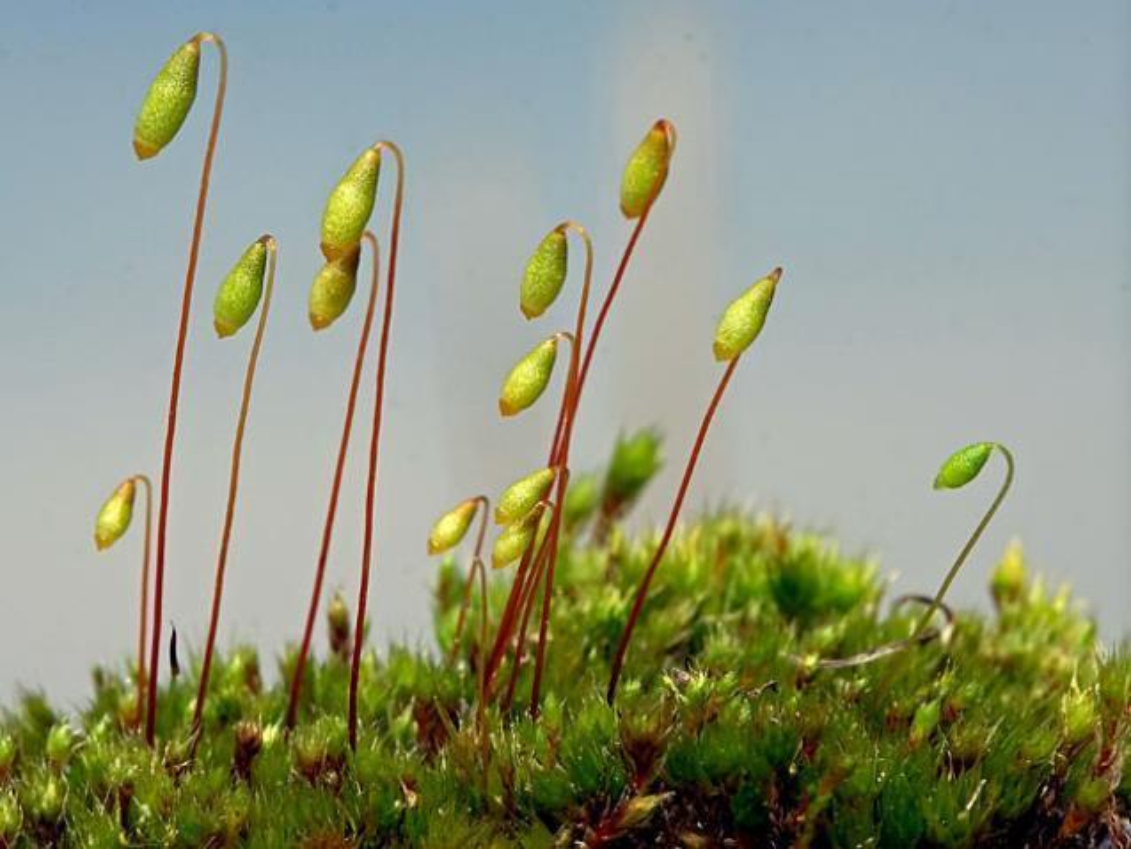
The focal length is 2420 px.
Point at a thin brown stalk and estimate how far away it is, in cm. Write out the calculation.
Pixel: (178, 379)
Edge pixels: (146, 741), (215, 38)
Apparent size = √((215 − 146)² + (741 − 38)²) = 706 px
Physical size ≈ 1.7 cm
Distance from the camera = focal length × physical size ÷ apparent size = 2420 × 1.7 ÷ 706 = 5.8 cm
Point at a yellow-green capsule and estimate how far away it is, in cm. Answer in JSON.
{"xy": [167, 100], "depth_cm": 5.8}
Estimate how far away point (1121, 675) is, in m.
0.06
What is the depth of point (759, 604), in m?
0.07
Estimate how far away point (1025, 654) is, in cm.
7.4
